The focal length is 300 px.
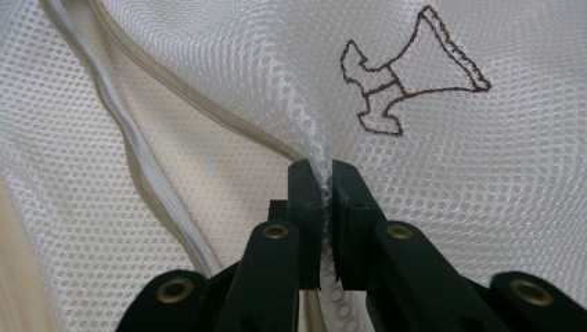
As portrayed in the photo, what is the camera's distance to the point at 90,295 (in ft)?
0.371

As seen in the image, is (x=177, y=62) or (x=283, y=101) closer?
(x=283, y=101)

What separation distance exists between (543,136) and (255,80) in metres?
0.136

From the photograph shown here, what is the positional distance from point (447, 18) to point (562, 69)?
6.8 centimetres

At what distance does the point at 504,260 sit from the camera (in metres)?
0.120

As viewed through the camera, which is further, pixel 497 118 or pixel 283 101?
pixel 497 118

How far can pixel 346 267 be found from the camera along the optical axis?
7.8 centimetres

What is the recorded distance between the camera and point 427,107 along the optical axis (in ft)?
0.531

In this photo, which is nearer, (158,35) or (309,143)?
(309,143)

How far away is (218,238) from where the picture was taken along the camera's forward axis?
5.03 inches

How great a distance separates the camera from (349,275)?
0.078 meters

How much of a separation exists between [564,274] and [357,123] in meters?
0.107

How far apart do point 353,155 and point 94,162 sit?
0.127 m

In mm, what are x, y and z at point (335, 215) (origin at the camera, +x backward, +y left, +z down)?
(-86, -12, 14)

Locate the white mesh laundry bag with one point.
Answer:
(172,83)

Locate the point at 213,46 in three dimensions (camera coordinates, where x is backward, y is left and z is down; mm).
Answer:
(-124, 33, -49)

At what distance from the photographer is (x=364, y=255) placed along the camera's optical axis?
0.077 meters

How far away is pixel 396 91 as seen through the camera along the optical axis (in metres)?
0.165
